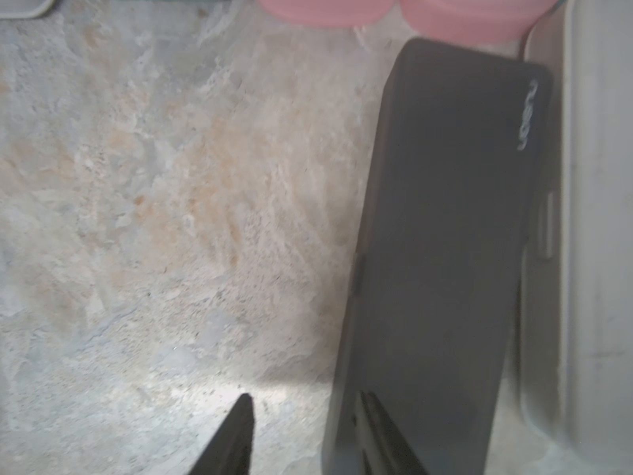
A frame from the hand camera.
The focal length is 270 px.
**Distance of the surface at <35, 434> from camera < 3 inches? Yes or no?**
no

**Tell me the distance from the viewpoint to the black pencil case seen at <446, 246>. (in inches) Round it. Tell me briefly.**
Maybe 5 inches.

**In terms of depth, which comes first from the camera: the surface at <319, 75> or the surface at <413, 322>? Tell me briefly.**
The surface at <413, 322>, it seems.

